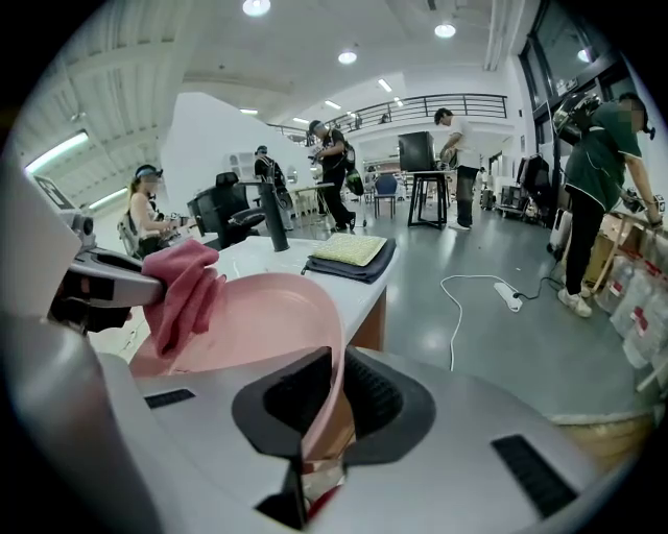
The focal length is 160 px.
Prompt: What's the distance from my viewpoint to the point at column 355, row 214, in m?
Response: 2.176

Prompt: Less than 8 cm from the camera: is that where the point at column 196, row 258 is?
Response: no

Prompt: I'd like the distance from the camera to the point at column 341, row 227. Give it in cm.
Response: 230.6

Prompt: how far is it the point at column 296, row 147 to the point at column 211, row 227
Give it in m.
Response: 3.541

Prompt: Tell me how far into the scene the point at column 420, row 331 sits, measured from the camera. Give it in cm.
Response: 68.3

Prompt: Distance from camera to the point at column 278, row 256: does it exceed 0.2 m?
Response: yes

